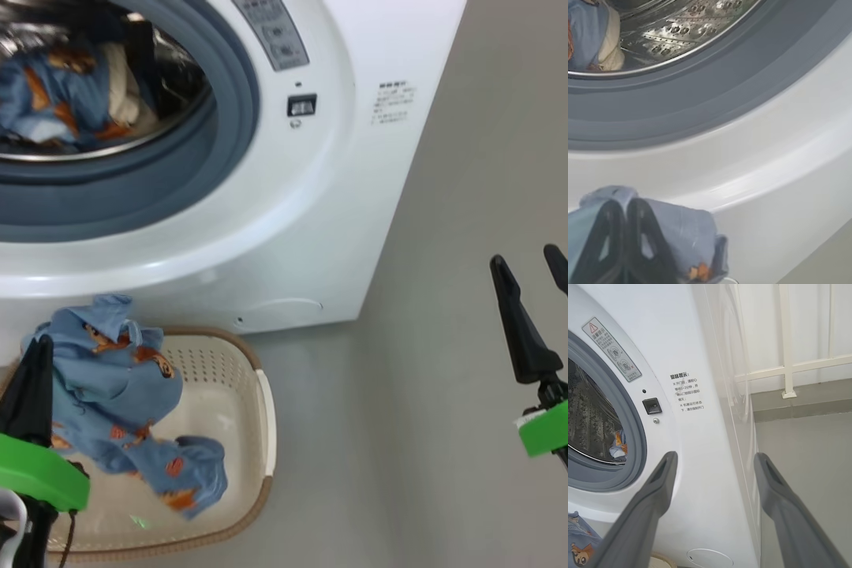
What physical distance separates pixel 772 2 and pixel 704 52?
0.202ft

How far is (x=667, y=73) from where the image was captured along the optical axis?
300 millimetres

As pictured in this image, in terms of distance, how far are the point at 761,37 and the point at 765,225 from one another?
16.6cm

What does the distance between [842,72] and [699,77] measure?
0.317 feet

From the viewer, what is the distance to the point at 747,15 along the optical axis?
302 millimetres

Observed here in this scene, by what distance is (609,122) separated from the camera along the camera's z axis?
23.8cm

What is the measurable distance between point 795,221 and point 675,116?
0.17 meters

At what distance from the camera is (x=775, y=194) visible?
1.029 feet

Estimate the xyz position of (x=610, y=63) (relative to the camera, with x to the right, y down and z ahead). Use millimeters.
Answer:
(-102, -81, 373)

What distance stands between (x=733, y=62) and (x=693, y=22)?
0.24 metres

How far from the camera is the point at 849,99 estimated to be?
11.03 inches

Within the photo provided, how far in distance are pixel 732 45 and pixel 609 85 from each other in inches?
3.94

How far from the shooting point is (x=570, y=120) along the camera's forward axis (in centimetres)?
22.6

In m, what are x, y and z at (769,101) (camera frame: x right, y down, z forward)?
(0.039, -0.027, 0.269)

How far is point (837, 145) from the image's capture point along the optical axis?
300 mm

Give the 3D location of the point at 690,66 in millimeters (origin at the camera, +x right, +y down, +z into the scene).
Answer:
(-16, -60, 299)

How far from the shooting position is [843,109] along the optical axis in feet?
0.94

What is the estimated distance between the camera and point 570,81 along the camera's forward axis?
27.3 cm
